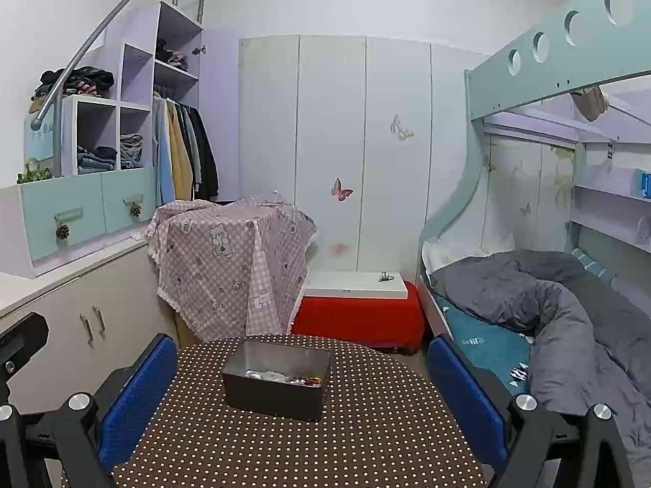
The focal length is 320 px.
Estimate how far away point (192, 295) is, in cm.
127.5
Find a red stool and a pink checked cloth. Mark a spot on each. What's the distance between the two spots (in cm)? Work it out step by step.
Red stool: at (372, 322), depth: about 160.0 cm
Pink checked cloth: at (233, 269), depth: about 121.1 cm
Difference across the image: about 70.8 cm
Depth difference = 160.0 - 121.1 = 38.9 cm
Distance = sqrt(difference across the image^2 + depth difference^2) = sqrt(70.8^2 + 38.9^2) = 80.8 cm
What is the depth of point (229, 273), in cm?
121.7
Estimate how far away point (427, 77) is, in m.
1.539
